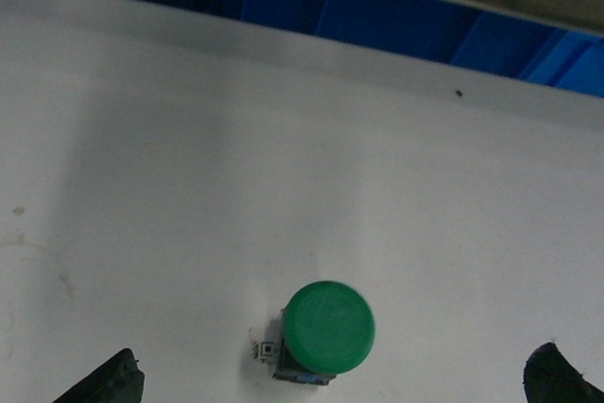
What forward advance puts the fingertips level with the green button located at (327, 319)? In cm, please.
7.2cm
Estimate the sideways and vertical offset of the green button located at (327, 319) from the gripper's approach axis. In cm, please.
0.4cm to the right; 4.2cm down
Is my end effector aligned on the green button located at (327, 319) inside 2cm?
Nope
